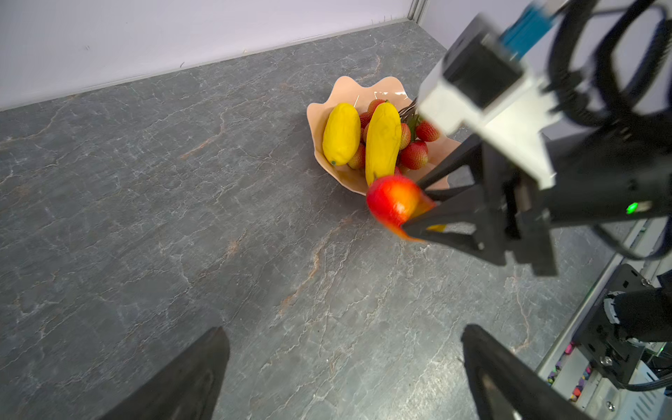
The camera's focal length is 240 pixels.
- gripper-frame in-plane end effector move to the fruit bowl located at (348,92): 2.3 cm right, 6.9 cm up.
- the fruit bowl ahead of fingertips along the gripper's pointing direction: 40.0 cm.
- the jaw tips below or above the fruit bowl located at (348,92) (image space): Below.
